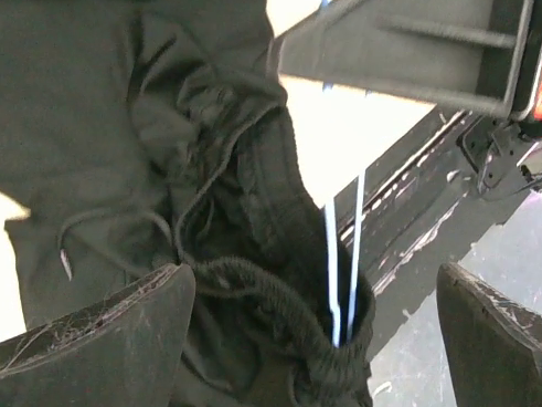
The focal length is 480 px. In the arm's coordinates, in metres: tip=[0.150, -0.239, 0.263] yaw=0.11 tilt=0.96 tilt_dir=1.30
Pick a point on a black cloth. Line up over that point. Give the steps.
Black cloth: pixel (66, 70)
Spot straight below the gripper: (182, 235)
Error right in the picture ≈ -0.078 m
Error up in the picture ≈ 0.117 m
Picture right, in the arm's axes = (cos(yaw), sin(yaw)) = (cos(0.11), sin(0.11)) = (0.994, 0.110)
Picture up, in the arm's axes = (-sin(yaw), cos(yaw)) = (-0.110, 0.994)
Move = error right × picture right + error up × picture up = -0.078 × (0.994, 0.110) + 0.117 × (-0.110, 0.994) = (-0.090, 0.108) m
New position = tip + move = (0.150, -0.239) + (-0.090, 0.108) = (0.060, -0.131) m
Distance to move = √((-0.090)² + 0.108²) = 0.141 m
Lined up already (within 0.02 m)? 0.141 ≥ 0.02, so no
